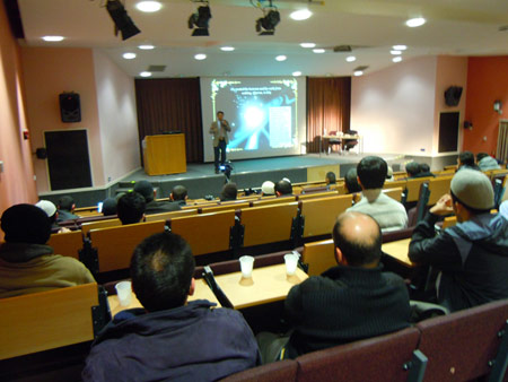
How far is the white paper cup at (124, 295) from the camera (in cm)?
199.0
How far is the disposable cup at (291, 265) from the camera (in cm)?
227.3
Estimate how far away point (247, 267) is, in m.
2.244
